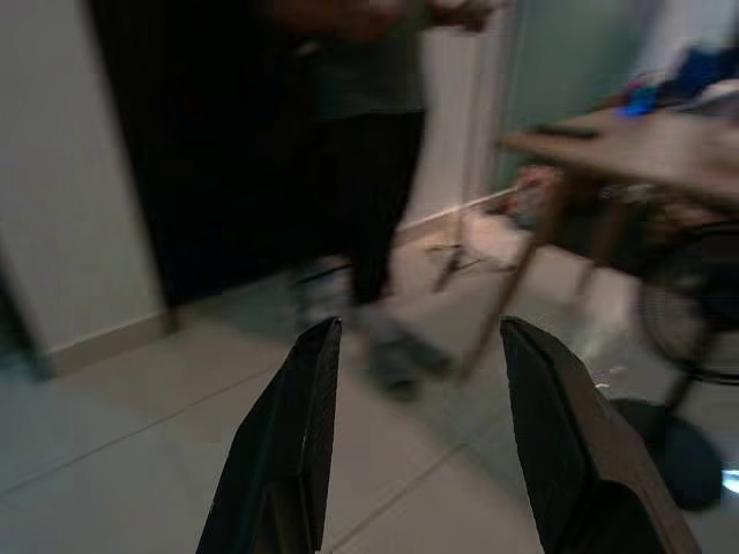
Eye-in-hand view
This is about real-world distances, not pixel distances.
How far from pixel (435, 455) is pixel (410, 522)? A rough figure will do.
About 17 cm.
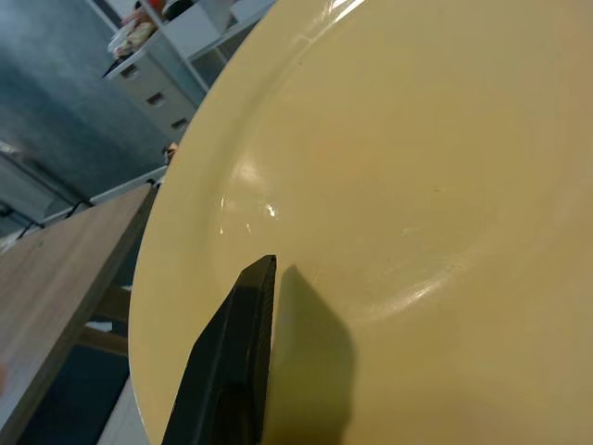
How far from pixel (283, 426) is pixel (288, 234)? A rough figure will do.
About 6 cm.
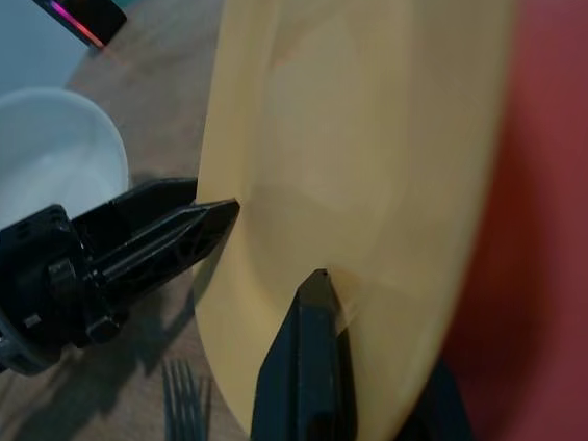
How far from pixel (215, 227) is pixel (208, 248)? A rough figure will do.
About 1 cm.
